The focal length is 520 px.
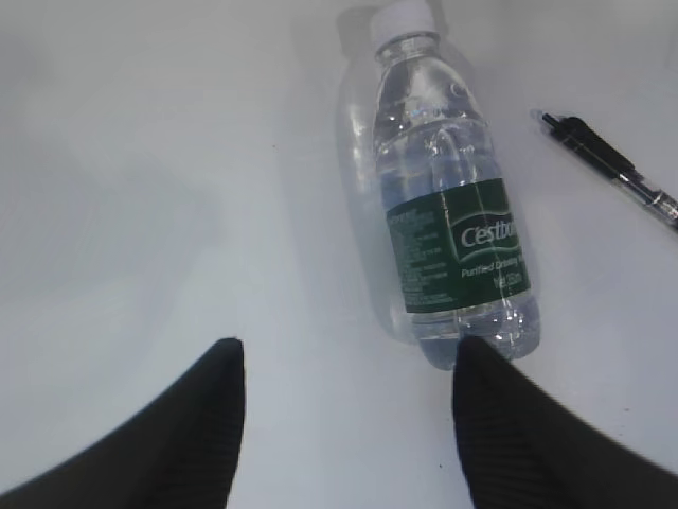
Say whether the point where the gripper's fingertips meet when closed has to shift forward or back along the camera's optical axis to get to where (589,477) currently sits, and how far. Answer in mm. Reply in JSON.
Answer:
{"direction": "back", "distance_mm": 53}

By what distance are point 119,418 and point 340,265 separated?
14.5 centimetres

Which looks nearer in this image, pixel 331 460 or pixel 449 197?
pixel 449 197

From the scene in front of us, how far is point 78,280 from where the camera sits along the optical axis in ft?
0.934

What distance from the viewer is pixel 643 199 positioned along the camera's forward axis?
0.291m

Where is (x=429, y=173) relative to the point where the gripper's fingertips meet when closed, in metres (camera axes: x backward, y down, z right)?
(-0.116, -0.061, 0.039)

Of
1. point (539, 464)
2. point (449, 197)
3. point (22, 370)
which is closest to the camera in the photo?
point (539, 464)

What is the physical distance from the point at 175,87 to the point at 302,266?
0.121 metres

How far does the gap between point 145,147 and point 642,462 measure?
0.274m

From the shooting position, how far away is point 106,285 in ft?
0.935

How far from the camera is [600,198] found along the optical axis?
29.3 centimetres

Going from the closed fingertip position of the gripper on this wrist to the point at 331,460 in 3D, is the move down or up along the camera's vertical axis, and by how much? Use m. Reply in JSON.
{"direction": "down", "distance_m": 0.090}

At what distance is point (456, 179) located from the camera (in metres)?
0.234

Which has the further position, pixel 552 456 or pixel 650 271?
pixel 650 271

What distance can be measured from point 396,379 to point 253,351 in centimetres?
8.0

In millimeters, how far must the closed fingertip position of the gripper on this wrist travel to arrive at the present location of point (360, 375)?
173

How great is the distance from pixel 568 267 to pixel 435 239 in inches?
4.03

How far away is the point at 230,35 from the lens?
0.955 feet

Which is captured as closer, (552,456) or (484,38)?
(552,456)

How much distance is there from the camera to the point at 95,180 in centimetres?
28.7

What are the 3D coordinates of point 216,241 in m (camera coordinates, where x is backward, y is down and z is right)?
(-0.287, 0.002, -0.068)

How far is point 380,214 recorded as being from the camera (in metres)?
0.290

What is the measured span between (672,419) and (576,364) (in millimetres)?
61

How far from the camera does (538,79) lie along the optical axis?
0.295 m

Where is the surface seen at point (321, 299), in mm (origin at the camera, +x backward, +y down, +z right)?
(-288, 35, -10)

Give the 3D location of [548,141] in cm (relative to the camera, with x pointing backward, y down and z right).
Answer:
(-29.4, -5.3, 11.7)

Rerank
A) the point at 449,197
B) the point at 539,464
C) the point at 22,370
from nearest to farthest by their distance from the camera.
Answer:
the point at 539,464, the point at 449,197, the point at 22,370
